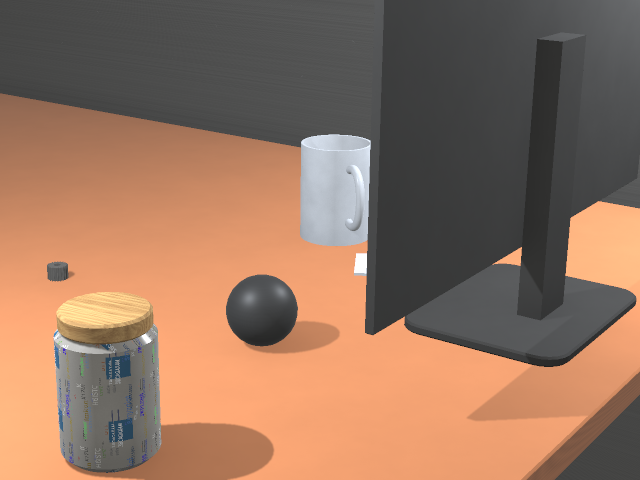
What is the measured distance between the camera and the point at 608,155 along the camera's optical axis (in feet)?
4.19

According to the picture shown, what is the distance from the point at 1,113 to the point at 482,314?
1186 mm

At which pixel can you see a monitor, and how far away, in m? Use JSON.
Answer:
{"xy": [497, 167], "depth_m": 1.040}

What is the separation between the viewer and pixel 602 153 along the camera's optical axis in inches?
49.56

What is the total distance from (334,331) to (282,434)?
0.710 feet

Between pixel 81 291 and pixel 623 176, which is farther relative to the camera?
pixel 623 176

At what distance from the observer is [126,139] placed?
6.111 ft

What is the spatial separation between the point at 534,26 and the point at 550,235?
0.20 m

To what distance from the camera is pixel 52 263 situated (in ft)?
4.09

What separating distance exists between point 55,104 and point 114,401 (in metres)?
1.38

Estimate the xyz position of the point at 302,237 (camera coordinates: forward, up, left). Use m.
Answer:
(1.389, 0.003, 0.021)

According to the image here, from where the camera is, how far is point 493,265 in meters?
1.28

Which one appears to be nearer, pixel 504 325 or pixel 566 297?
pixel 504 325

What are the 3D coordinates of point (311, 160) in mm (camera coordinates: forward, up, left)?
(1345, 92, 10)

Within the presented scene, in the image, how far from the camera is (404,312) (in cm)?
94.4

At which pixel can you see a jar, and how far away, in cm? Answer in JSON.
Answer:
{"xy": [107, 381], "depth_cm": 82.6}

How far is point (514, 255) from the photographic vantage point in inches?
52.85

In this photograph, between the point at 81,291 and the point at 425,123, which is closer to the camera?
the point at 425,123

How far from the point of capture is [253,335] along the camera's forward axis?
1.05 m
